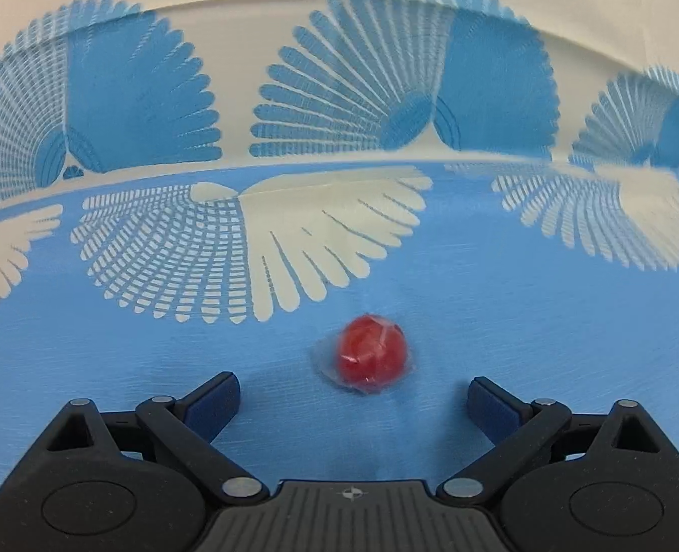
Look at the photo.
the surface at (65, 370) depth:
15.8 centimetres.
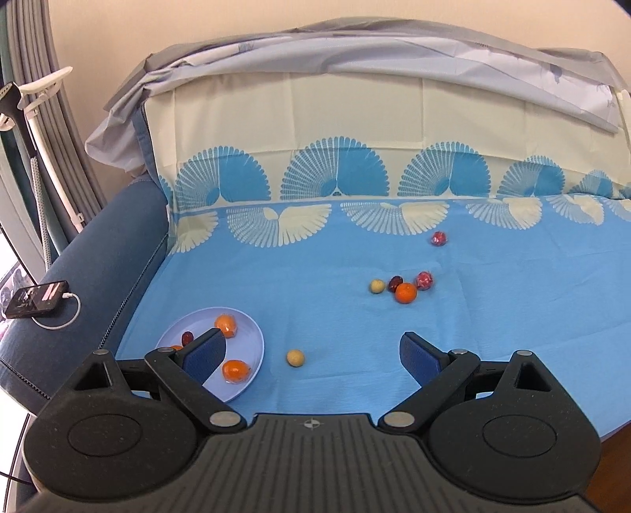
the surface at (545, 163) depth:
63.6 centimetres.
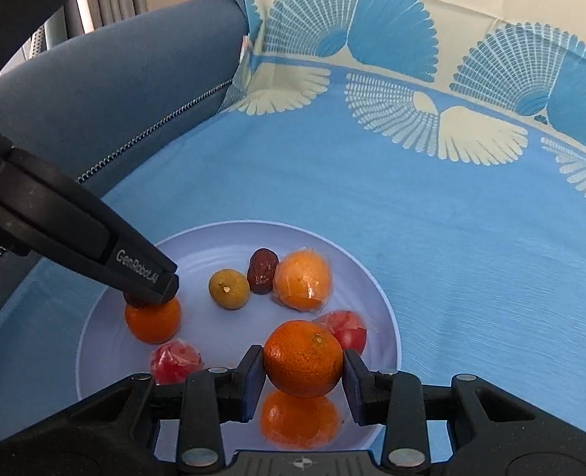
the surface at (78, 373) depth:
17.4 centimetres.
